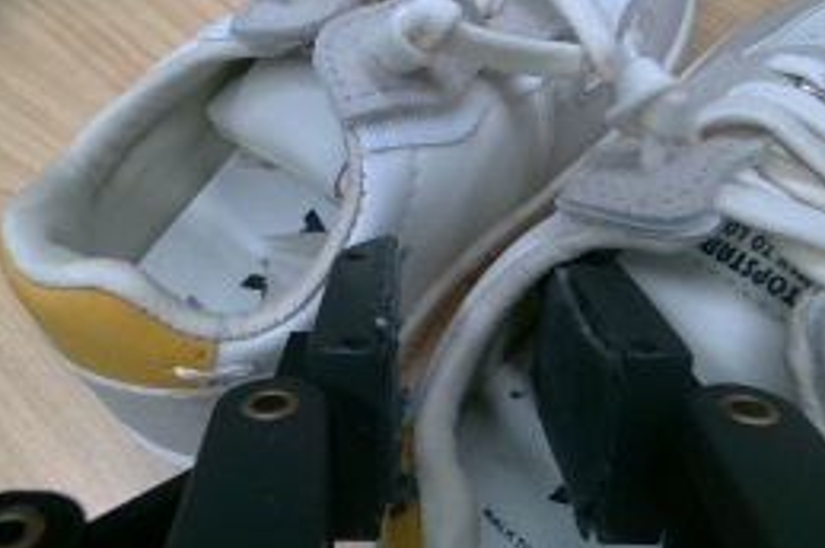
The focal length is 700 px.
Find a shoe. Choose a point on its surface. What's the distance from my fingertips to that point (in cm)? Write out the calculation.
Where the fingertips would meet: at (467, 314), depth ≈ 11.2 cm
Shoe: at (377, 106), depth ≈ 10.2 cm
Forward = object depth - fingertip depth = 10.2 - 11.2 = -1.0 cm
Right of the fingertips ≈ -1.4 cm
Down from the fingertips ≈ -3.1 cm
Distance = sqrt(forward^2 + right^2 + down^2) = sqrt((-1.0)^2 + (-1.4)^2 + (-3.1)^2) = 3.5 cm
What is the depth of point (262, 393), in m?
0.070
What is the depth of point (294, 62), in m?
0.116
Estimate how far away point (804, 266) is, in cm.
8.3
